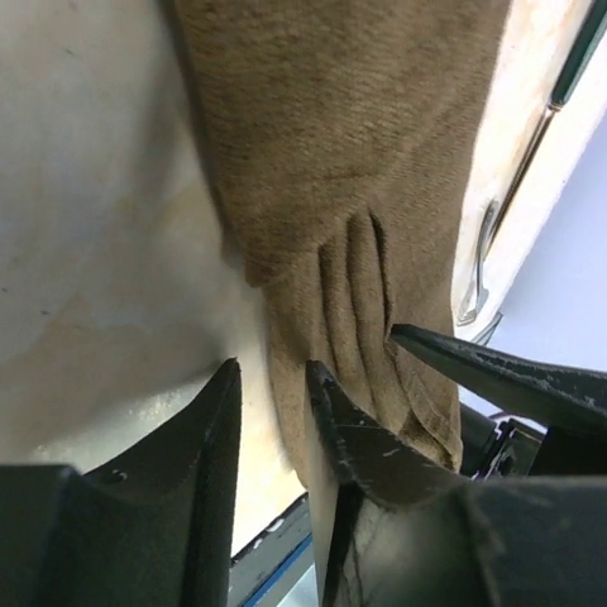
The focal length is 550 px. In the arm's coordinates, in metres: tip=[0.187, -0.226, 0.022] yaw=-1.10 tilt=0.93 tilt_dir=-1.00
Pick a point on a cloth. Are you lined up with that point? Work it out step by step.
Cloth: pixel (344, 82)
Spot straight below the gripper: (239, 354)
Gap right in the picture ≈ 0.010 m
Gap up in the picture ≈ 0.079 m
Picture right, in the arm's axes = (cos(yaw), sin(yaw)) = (cos(-1.10), sin(-1.10)) = (0.454, -0.891)
Picture up, in the arm's axes = (-sin(yaw), cos(yaw)) = (0.891, 0.454)
Move = gap right × picture right + gap up × picture up = 0.010 × (0.454, -0.891) + 0.079 × (0.891, 0.454) = (0.075, 0.027) m
Goal = tip + move = (0.187, -0.226) + (0.075, 0.027) = (0.262, -0.199) m
Length of the move = √(0.075² + 0.027²) = 0.080 m
Lined up (within 0.02 m)? 0.080 ≥ 0.02, so no
